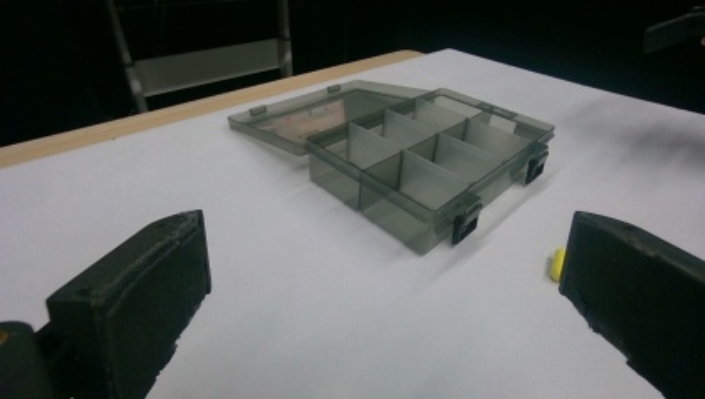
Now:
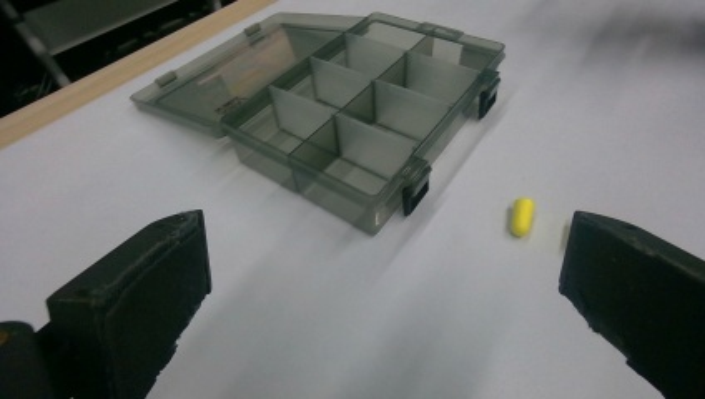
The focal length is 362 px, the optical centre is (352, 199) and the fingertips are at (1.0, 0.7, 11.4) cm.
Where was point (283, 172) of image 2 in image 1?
[350, 191]
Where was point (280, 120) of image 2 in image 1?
[350, 155]
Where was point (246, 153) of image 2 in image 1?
[321, 172]
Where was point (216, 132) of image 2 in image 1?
[299, 151]
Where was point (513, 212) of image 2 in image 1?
[553, 260]
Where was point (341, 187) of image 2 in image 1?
[405, 201]
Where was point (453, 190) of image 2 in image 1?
[497, 235]
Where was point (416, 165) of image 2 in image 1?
[469, 199]
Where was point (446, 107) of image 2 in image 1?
[500, 160]
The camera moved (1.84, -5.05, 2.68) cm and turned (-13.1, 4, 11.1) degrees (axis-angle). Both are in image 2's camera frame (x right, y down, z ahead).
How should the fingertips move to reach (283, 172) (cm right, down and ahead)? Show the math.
Same point in image 1: (350, 191)
Lens distortion: small
With the camera's turn undone = (350, 191) rotated by (13.1, -4, -11.1) degrees = (314, 110)
Parallax in y = 110 - 172 = -62 px
Pixels from centre = 110 - 199 = -89 px
Depth = (focal length * move down - pixels from centre * move ahead) / parallax = (362 * (-5.05) - (-89) * 2.68) / (-62) = (-1828.1 - (-238.52)) / (-62) = -1589.58 / (-62) = 25.6 cm
Right of the camera = (x - centre x) * depth / focal length = (283 - 352) * 25.6 / 362 = -4.9 cm
Down from the camera = (y - centre y) * depth / focal length = (172 - 199) * 25.6 / 362 = -1.9 cm
From the fingertips = (right, down, depth) - fingertips = (-4.9, -1.9, 25.6) - (1.0, 0.7, 11.4) = (-5.9, -2.6, 14.2) cm
Would the fingertips close on that exact spot? no
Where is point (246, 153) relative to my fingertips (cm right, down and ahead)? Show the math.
Same point in image 1: (321, 172)
Lens distortion: small
With the camera's turn undone = (321, 172) rotated by (13.1, -4, -11.1) degrees = (280, 95)
Parallax in y = 95 - 153 = -58 px
Pixels from centre = 95 - 199 = -104 px
Depth = (focal length * move down - pixels from centre * move ahead) / parallax = (362 * (-5.05) - (-104) * 2.68) / (-58) = (-1828.1 - (-278.72)) / (-58) = -1549.38 / (-58) = 26.7 cm
Right of the camera = (x - centre x) * depth / focal length = (246 - 352) * 26.7 / 362 = -7.8 cm
Down from the camera = (y - centre y) * depth / focal length = (153 - 199) * 26.7 / 362 = -3.4 cm
From the fingertips = (right, down, depth) - fingertips = (-7.8, -3.4, 26.7) - (1.0, 0.7, 11.4) = (-8.8, -4.1, 15.3) cm
Would the fingertips close on that exact spot? no
